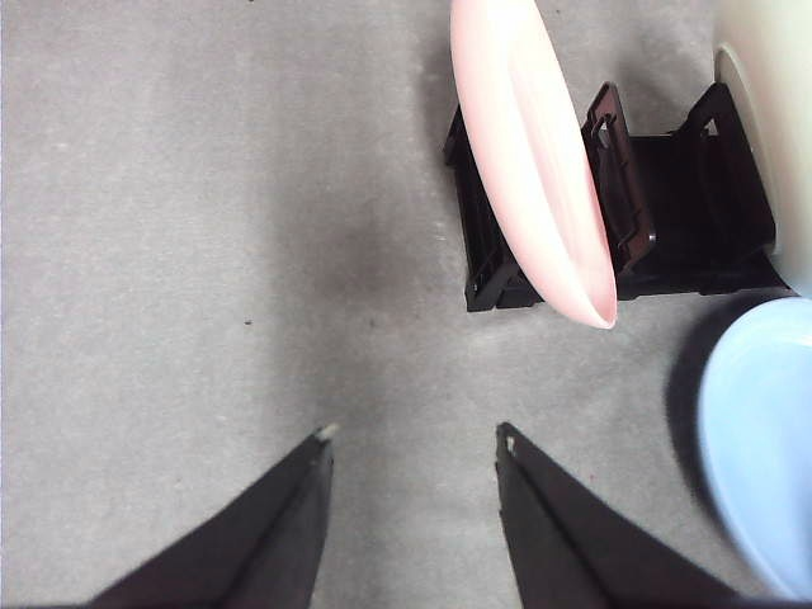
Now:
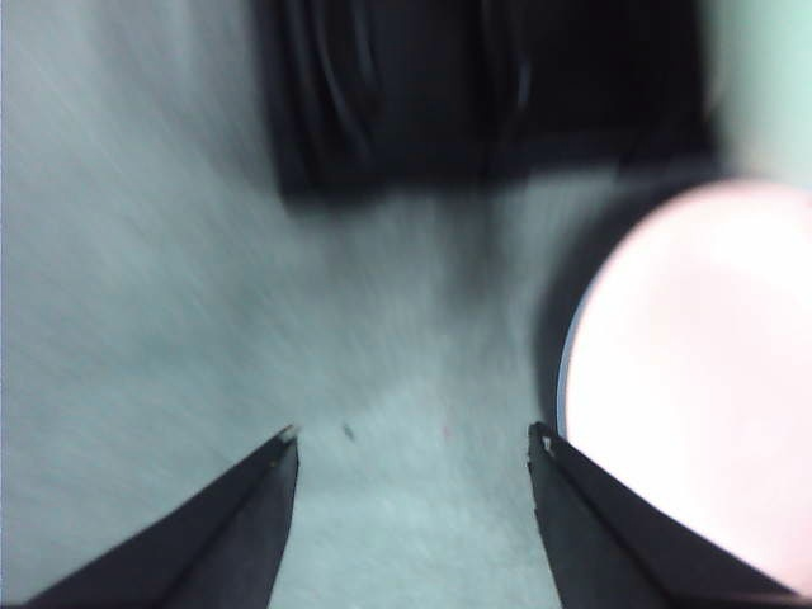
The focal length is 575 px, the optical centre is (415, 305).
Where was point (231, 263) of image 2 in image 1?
[434, 349]
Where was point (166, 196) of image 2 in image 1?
[391, 303]
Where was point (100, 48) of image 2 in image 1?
[349, 207]
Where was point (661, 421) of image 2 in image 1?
[757, 478]
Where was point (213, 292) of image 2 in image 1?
[422, 370]
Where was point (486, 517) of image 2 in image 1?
hidden
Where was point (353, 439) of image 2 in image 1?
hidden
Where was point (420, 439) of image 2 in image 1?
hidden
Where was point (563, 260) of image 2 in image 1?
[669, 354]
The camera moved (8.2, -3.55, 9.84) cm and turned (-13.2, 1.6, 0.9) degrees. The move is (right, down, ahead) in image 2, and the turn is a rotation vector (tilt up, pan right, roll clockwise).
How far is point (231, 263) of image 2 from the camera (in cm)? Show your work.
In image 1: (434, 349)
Lens distortion: small
Corrected for the turn = (434, 349) rotated by (13.2, -1.6, -0.9) degrees = (418, 216)
Shift in x = 418 - 231 = 187 px
Pixels from centre = 418 - 415 = 3 px
Depth = (focal length · move right - pixels from centre · move ahead) / shift = (575 · 8.2 - 3 · 9.84) / 187 = (4715 - 29.52) / 187 = 4685.48 / 187 = 25.1 cm
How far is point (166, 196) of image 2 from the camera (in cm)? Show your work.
In image 1: (391, 303)
Lens distortion: small
Corrected for the turn = (391, 303) rotated by (13.2, -1.6, -0.9) degrees = (373, 168)
Shift in x = 373 - 166 = 207 px
Pixels from centre = 373 - 415 = -42 px
Depth = (focal length · move right - pixels from centre · move ahead) / shift = (575 · 8.2 - (-42) · 9.84) / 207 = (4715 - (-413.28)) / 207 = 5128.28 / 207 = 24.8 cm
